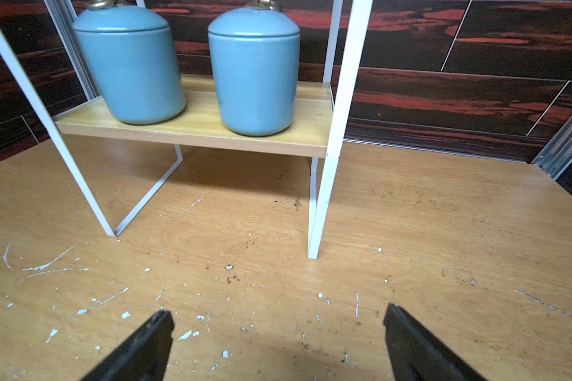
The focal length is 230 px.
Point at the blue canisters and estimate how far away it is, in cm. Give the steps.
Location: (131, 66)
Endpoints: (92, 74), (173, 43)
Apparent size = √((173 − 92)² + (74 − 43)²) = 87 px
True size ≈ 7.7 cm
Depth = focal length × true size / apparent size = 230 × 7.7 / 87 = 20.4 cm
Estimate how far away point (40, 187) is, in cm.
41.2
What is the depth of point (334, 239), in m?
0.332
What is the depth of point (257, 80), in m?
0.180
